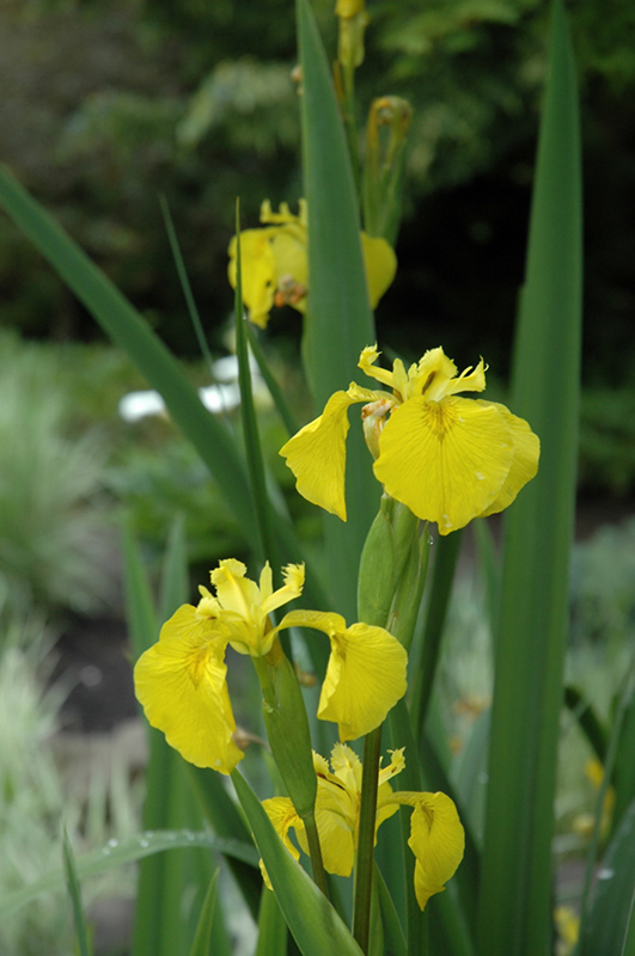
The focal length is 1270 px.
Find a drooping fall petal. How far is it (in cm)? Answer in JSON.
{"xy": [189, 691], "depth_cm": 36.9}
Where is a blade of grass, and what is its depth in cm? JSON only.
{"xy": [249, 418], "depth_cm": 43.5}
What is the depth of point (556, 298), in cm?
54.9
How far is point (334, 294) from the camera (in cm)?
51.6
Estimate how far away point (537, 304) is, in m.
0.553
